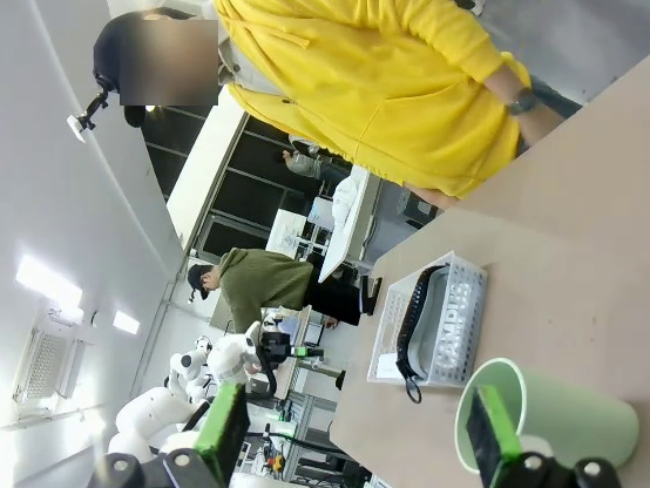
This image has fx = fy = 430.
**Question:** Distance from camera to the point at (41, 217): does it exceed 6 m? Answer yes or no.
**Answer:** no

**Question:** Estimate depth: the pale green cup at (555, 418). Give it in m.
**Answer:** 0.24

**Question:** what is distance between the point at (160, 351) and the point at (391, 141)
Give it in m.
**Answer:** 5.89

